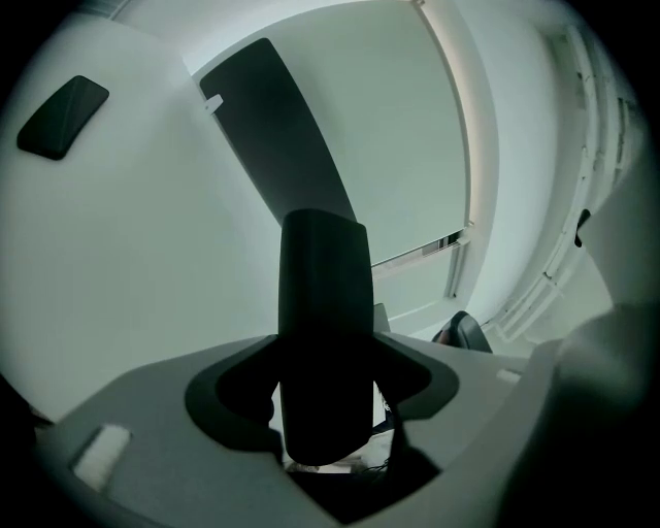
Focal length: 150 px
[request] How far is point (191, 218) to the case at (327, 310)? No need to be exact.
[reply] 0.27 m
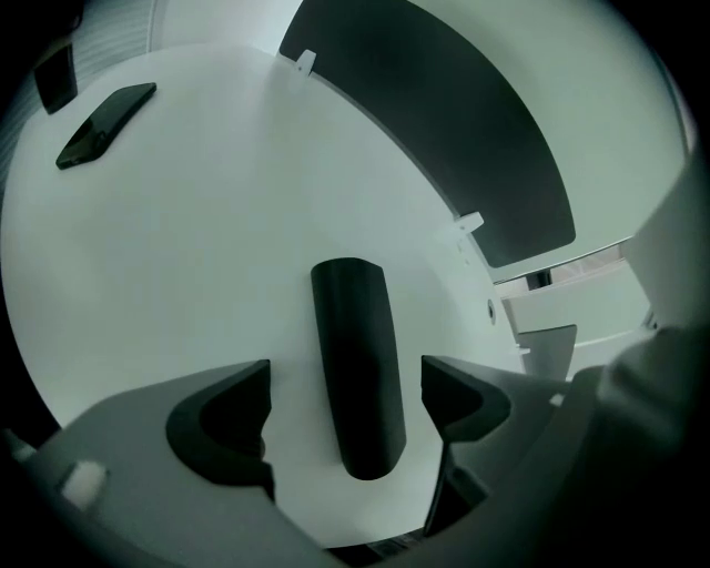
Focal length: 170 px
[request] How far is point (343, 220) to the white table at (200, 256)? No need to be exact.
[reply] 0.12 m
